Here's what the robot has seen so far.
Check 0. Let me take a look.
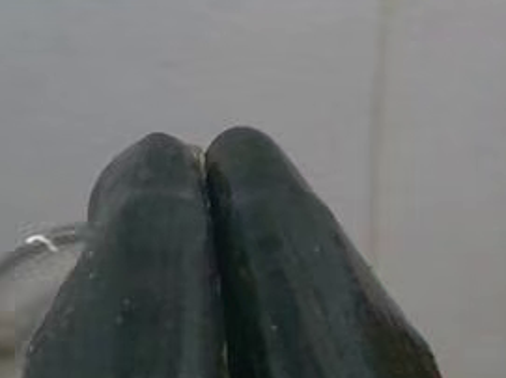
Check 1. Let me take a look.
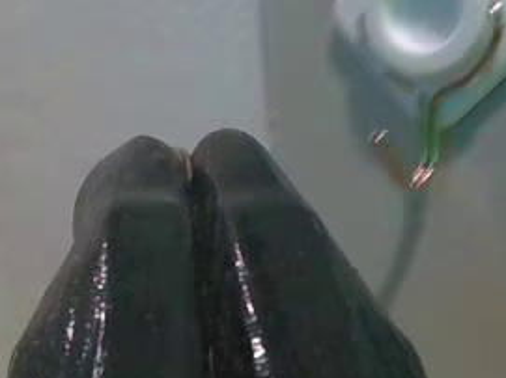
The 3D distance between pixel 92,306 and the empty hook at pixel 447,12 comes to 4.5 inches.
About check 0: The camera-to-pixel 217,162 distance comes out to 3.4 inches.
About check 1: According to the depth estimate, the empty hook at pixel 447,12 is 6.1 inches from the camera.
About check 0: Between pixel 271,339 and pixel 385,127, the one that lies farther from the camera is pixel 385,127.
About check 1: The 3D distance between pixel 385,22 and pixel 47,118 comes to 6.2 inches.
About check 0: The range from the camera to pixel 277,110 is 23.7 inches.
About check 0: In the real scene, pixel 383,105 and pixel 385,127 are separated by 0.7 inches, point to point.
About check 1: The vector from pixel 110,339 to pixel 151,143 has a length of 1.5 inches.
